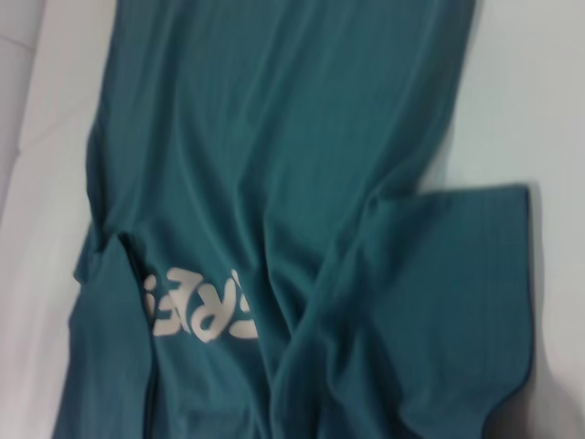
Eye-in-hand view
Can you tell if the spot at pixel (395, 362) is closer to the camera than the spot at pixel (270, 390)? True or false? True.
Can you tell if the spot at pixel (446, 412) is closer to the camera than the spot at pixel (154, 379)? True or false? True.
Can you tell if the spot at pixel (380, 355) is closer to the camera than the spot at pixel (487, 362)? True or false? False.
depth from camera for the spot at pixel (329, 157) Around 347 mm.
dist the spot at pixel (395, 362) to the spot at pixel (154, 379)? Around 240 mm.
Report the point-to-point distance between the spot at pixel (446, 412) and the spot at pixel (329, 157). Around 166 mm.
Calculate the distance from the spot at pixel (487, 362) to the spot at pixel (380, 355). Around 55 mm.
